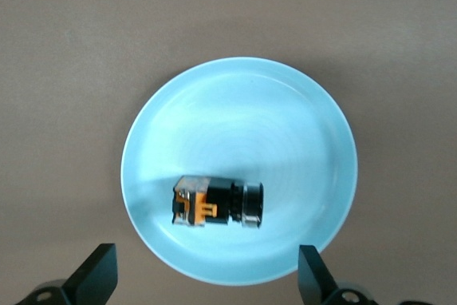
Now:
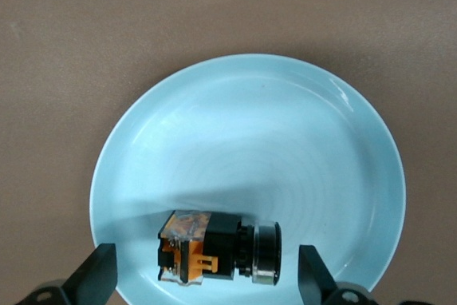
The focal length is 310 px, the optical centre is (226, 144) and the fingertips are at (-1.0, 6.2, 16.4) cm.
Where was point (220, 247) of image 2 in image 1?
[218, 199]
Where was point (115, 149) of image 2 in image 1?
[140, 128]
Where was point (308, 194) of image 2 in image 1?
[285, 165]
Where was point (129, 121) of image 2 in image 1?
[151, 106]
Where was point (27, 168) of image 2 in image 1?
[71, 141]
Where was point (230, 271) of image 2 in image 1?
[226, 217]
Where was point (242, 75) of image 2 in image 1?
[236, 73]
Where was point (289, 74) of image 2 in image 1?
[271, 73]
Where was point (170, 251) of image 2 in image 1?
[181, 201]
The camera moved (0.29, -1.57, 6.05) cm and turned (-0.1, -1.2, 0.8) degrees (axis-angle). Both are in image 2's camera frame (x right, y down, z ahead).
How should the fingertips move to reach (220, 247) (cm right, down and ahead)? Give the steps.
Same point in image 1: (218, 199)
Lens distortion: small
Corrected for the turn = (218, 199) rotated by (0.1, 1.2, -0.8) degrees = (225, 198)
Shift in y = 198 - 247 = -49 px
Pixels from centre = 198 - 144 = 54 px
Depth = (focal length * move down - pixels from centre * move ahead) / shift = (310 * (-1.57) - 54 * 6.05) / (-49) = (-486.7 - 326.7) / (-49) = -813.4 / (-49) = 16.6 cm
Right of the camera = (x - centre x) * depth / focal length = (220 - 226) * 16.6 / 310 = -0.3 cm
Down from the camera = (y - centre y) * depth / focal length = (247 - 144) * 16.6 / 310 = 5.5 cm
From the fingertips = (right, down, depth) - fingertips = (-0.3, 5.5, 16.6) - (-1.0, 6.2, 16.4) = (0.7, -0.7, 0.2) cm
Would the fingertips close on that exact spot? yes
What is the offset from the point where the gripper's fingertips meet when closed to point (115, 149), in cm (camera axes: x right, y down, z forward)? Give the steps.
Same point in image 1: (140, 128)
Lens distortion: small
Corrected for the turn = (140, 128) rotated by (0.1, 1.2, -0.8) degrees = (147, 129)
Shift in x = 147 - 115 = 32 px
Pixels from centre = 147 - 226 = -79 px
Depth = (focal length * move right - pixels from centre * move ahead) / shift = (310 * 0.29 - (-79) * 6.05) / 32 = (89.9 - (-477.95)) / 32 = 567.85 / 32 = 17.7 cm
Right of the camera = (x - centre x) * depth / focal length = (115 - 226) * 17.7 / 310 = -6.3 cm
Down from the camera = (y - centre y) * depth / focal length = (149 - 144) * 17.7 / 310 = 0.3 cm
From the fingertips = (right, down, depth) - fingertips = (-6.3, 0.3, 17.7) - (-1.0, 6.2, 16.4) = (-5.3, -5.9, 1.3) cm
Would the fingertips close on that exact spot? no
